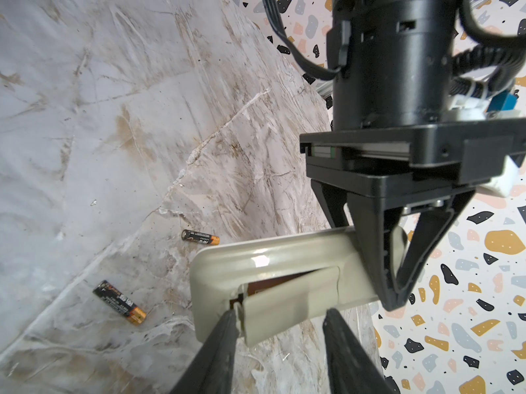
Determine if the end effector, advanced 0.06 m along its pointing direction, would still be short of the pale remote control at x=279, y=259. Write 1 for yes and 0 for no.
0

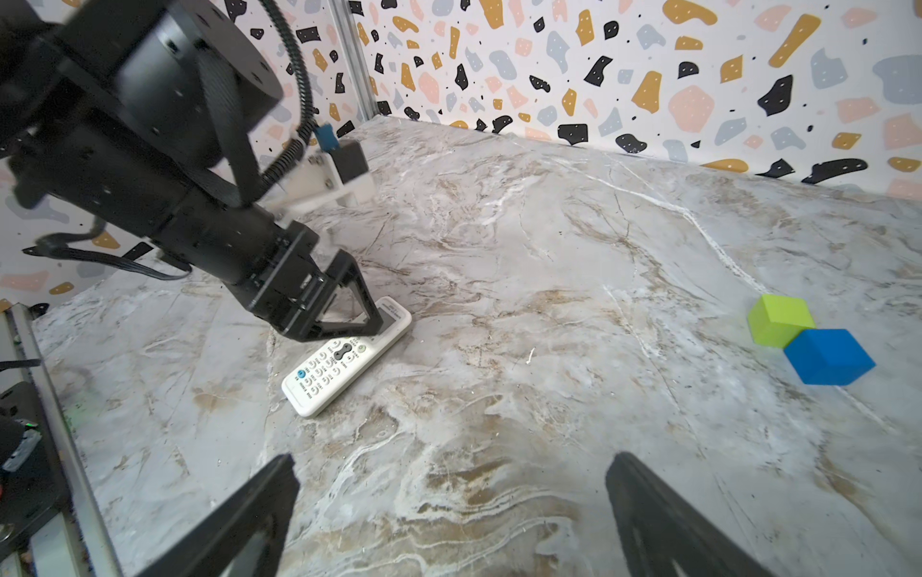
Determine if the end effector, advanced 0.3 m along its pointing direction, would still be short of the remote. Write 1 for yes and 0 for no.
0

